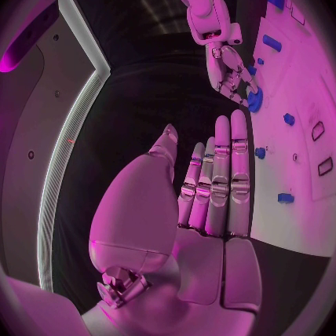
### delta depth the spot at (87, 143) vs the spot at (179, 169)? Roughly is fine. Use a full sentence.
The distance from the camera to the spot at (87, 143) minus the distance to the spot at (179, 169) comes out to 26 cm.

### Range to the spot at (75, 194)? Roughly is fine. Use a full sentence.
Looking through the camera, the spot at (75, 194) is about 74 cm away.

### Give the depth of the spot at (128, 69) relative to the camera. Roughly is fine. Use a full sentence.
The z-distance from the camera to the spot at (128, 69) is 105 cm.

